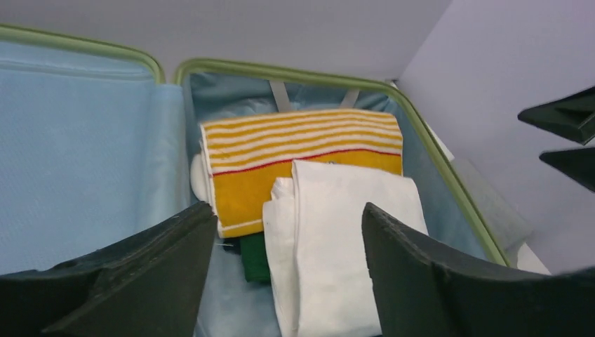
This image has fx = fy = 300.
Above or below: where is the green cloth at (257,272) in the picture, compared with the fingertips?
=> The green cloth at (257,272) appears below the fingertips in the picture.
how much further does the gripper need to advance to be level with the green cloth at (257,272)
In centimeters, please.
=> 5.7 cm forward.
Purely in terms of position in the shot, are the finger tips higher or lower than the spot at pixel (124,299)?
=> The finger tips are higher in the shot.
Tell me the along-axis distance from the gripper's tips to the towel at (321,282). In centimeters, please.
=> The towel at (321,282): 4.0 cm.
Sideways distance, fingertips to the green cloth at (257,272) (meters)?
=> Roughly 0.042 m left for the green cloth at (257,272).
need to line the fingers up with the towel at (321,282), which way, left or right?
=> That's right.
